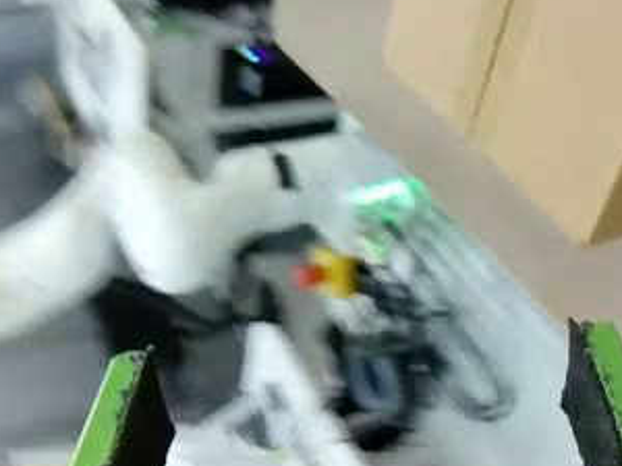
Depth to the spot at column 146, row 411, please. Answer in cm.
13.7
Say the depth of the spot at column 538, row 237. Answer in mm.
639
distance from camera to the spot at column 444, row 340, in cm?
102.9
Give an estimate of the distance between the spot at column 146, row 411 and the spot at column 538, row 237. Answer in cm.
55.2
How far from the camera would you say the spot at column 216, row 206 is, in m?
0.891
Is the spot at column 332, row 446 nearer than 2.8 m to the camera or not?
yes
